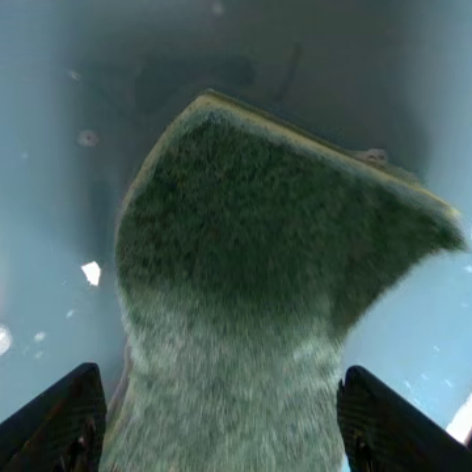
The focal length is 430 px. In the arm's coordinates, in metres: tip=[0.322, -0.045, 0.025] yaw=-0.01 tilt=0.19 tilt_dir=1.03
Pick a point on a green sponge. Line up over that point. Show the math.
Green sponge: pixel (260, 262)
Going straight down, the gripper lands at: (216, 369)
Error right in the picture ≈ 0.010 m
Error up in the picture ≈ 0.027 m
Picture right, in the arm's axes = (cos(yaw), sin(yaw)) = (cos(-0.01), sin(-0.01)) = (1.000, -0.010)
Picture up, in the arm's axes = (-sin(yaw), cos(yaw)) = (0.010, 1.000)
Move = error right × picture right + error up × picture up = 0.010 × (1.000, -0.010) + 0.027 × (0.010, 1.000) = (0.010, 0.027) m
Target = tip + move = (0.322, -0.045) + (0.010, 0.027) = (0.332, -0.018) m
Length of the move = √(0.010² + 0.027²) = 0.029 m
Lined up already (within 0.02 m)? 0.029 ≥ 0.02, so no
